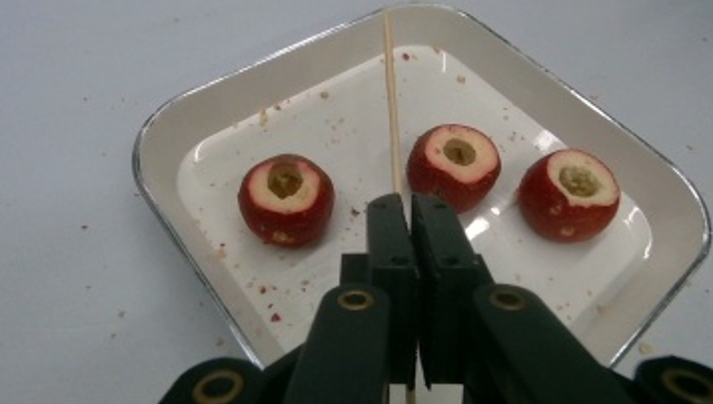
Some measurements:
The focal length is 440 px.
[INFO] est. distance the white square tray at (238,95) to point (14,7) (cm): 12.7
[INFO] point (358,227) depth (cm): 14.6
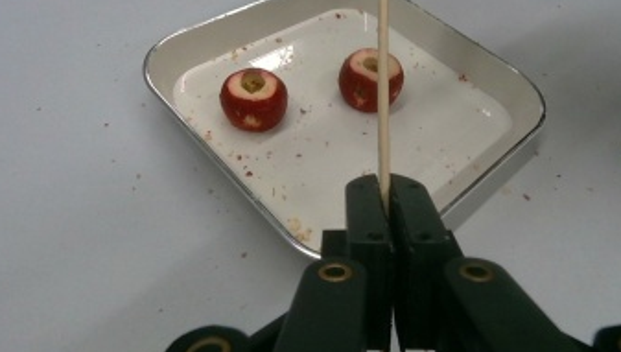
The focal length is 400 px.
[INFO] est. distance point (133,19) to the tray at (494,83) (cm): 20.4
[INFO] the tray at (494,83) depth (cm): 20.7
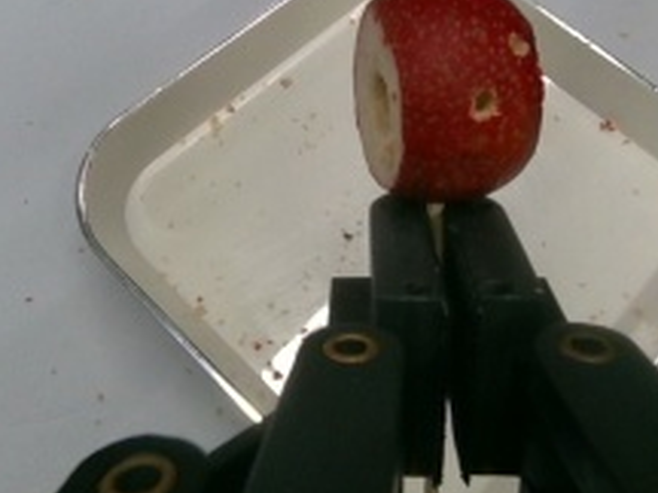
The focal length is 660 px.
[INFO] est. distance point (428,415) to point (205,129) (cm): 14.7
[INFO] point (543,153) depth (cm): 20.3
